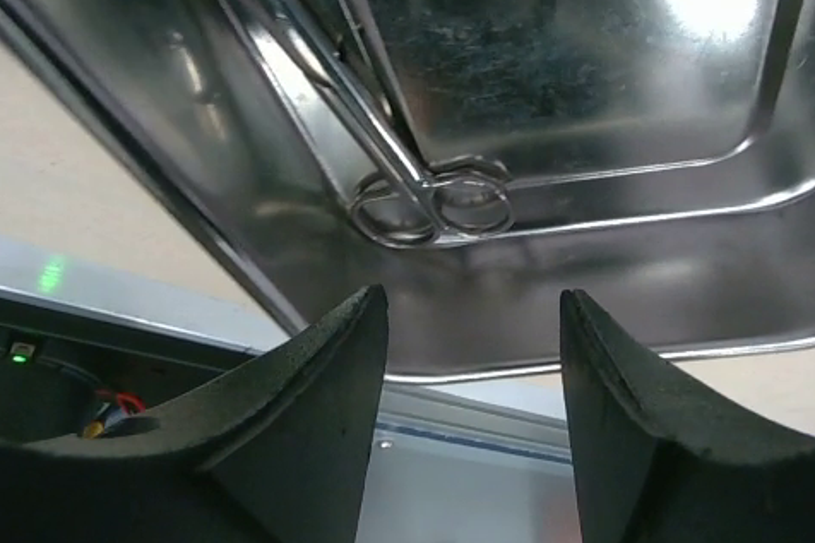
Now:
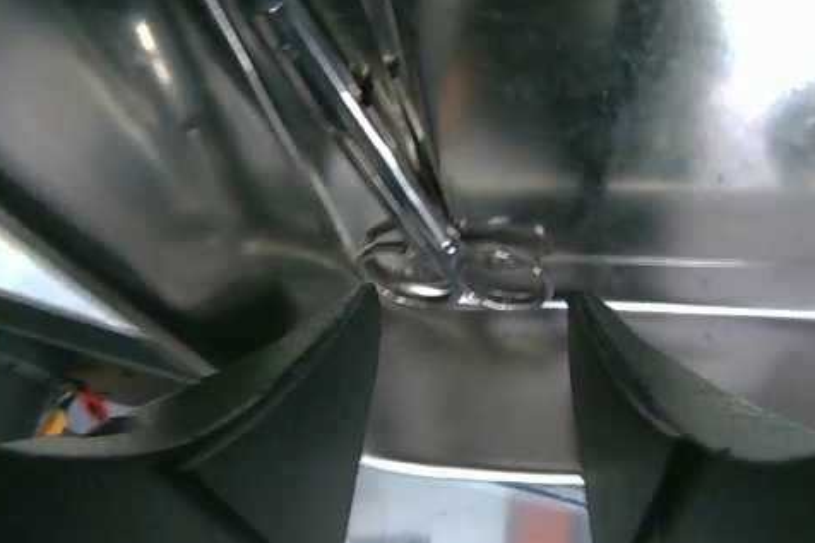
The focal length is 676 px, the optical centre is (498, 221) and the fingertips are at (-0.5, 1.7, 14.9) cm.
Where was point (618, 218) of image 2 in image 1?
[561, 144]
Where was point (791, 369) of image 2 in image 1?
[722, 257]
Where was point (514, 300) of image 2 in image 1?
[485, 229]
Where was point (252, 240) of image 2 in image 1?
[261, 201]
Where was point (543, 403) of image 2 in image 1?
[524, 320]
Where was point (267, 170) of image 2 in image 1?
[273, 134]
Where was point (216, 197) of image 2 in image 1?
[230, 164]
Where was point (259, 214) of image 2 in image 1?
[266, 177]
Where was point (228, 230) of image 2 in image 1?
[241, 194]
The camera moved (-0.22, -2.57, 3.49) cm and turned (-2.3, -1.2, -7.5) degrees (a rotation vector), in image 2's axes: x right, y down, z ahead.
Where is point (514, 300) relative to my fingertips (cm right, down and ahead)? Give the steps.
Same point in image 1: (485, 229)
Lens distortion: small
Without the rotation = (485, 229) rotated by (2.3, 1.2, 7.5) degrees = (500, 201)
Disparity in y = 201 − 300 = -99 px
Pixels from centre = 201 − 221 = -20 px
Depth = (focal length × move down − pixels from centre × move ahead) ÷ disparity = (676 × (-2.57) − (-20) × 3.49) ÷ (-99) = (-1737.32 − (-69.8)) ÷ (-99) = -1667.52 ÷ (-99) = 16.8 cm
Right of the camera = (x − centre x) × depth ÷ focal length = (514 − 498) × 16.8 ÷ 676 = 0.4 cm
Down from the camera = (y − centre y) × depth ÷ focal length = (300 − 221) × 16.8 ÷ 676 = 2.0 cm
From the fingertips = (right, down, depth) − fingertips = (0.4, 2.0, 16.8) − (-0.5, 1.7, 14.9) = (0.9, 0.3, 1.9) cm
Would the fingertips close on that exact spot? maybe
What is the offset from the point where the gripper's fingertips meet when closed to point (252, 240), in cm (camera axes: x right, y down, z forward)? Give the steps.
Same point in image 1: (261, 201)
Lens distortion: small
Without the rotation = (261, 201) rotated by (2.3, 1.2, 7.5) degrees = (282, 144)
Disparity in y = 144 − 240 = -96 px
Pixels from centre = 144 − 221 = -77 px
Depth = (focal length × move down − pixels from centre × move ahead) ÷ disparity = (676 × (-2.57) − (-77) × 3.49) ÷ (-96) = (-1737.32 − (-268.73)) ÷ (-96) = -1468.59 ÷ (-96) = 15.3 cm
Right of the camera = (x − centre x) × depth ÷ focal length = (252 − 498) × 15.3 ÷ 676 = -5.6 cm
Down from the camera = (y − centre y) × depth ÷ focal length = (240 − 221) × 15.3 ÷ 676 = 0.4 cm
From the fingertips = (right, down, depth) − fingertips = (-5.6, 0.4, 15.3) − (-0.5, 1.7, 14.9) = (-5.1, -1.3, 0.4) cm
Would the fingertips close on that exact spot? no
